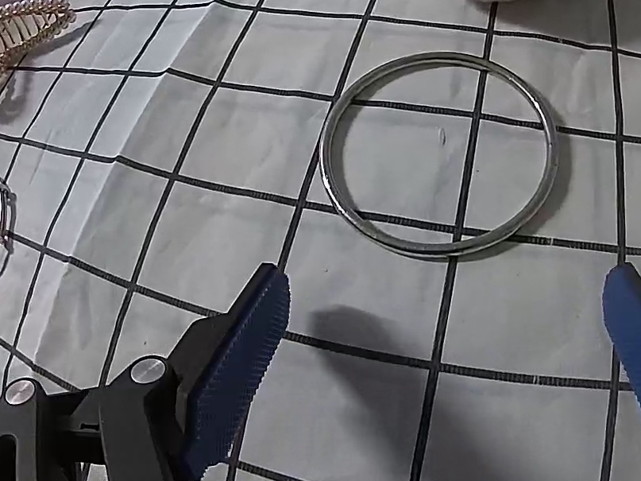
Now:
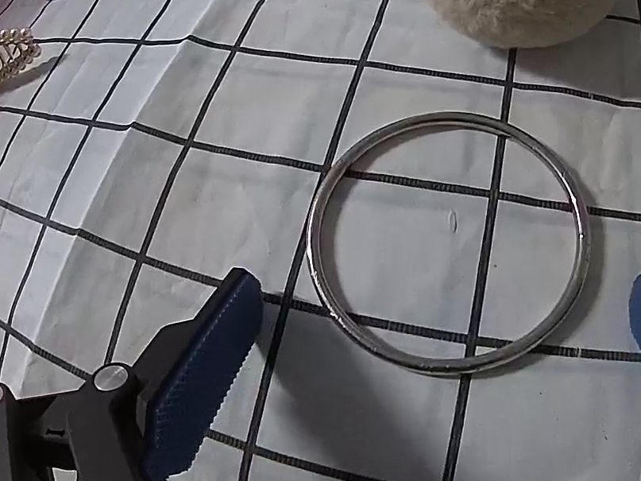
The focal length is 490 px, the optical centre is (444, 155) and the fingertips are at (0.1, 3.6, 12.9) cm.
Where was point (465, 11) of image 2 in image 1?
out of view
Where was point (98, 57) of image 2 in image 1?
[130, 21]
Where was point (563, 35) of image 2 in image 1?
out of view
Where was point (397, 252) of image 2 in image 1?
[394, 161]
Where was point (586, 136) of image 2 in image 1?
[556, 71]
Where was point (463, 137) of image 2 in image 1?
[451, 71]
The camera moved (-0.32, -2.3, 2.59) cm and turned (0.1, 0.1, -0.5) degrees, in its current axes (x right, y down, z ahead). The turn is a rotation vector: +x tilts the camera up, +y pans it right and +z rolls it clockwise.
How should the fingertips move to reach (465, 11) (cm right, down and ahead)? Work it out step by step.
In image 1: out of view, so can't triangulate
Estimated depth ≈ 13.5 cm
Right of the camera = (x − centre x) × depth ÷ focal length = (465 − 444) × 13.5 ÷ 490 = 0.6 cm
Down from the camera = (y − centre y) × depth ÷ focal length = (11 − 155) × 13.5 ÷ 490 = -4.0 cm
From the fingertips = (right, down, depth) − fingertips = (0.6, -4.0, 13.5) − (0.1, 3.6, 12.9) = (0.5, -7.6, 0.6) cm
If I closed now, would that point be between the fingertips? no
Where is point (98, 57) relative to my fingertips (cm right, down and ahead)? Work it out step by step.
In image 1: (130, 21)
Lens distortion: too large to triangulate
Estimated depth ≈ 16.1 cm
Right of the camera ≈ -14.3 cm
Down from the camera ≈ -4.0 cm
From the fingertips = (right, down, depth) − fingertips = (-14.3, -4.0, 16.1) − (0.1, 3.6, 12.9) = (-14.4, -7.6, 3.2) cm
If I closed now, would that point be between the fingertips? no
